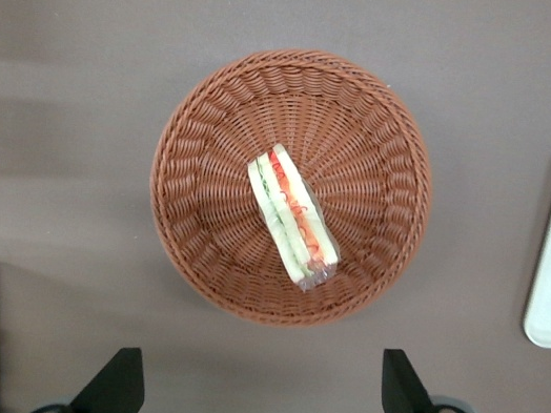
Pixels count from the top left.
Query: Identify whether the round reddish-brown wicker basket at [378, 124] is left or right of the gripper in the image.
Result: Right
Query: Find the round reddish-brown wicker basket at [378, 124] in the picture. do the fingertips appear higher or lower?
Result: Lower
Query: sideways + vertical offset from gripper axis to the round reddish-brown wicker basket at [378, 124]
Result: Right: 4.0 in, up: 4.4 in
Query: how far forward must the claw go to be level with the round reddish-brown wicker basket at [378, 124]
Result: 11.5 in
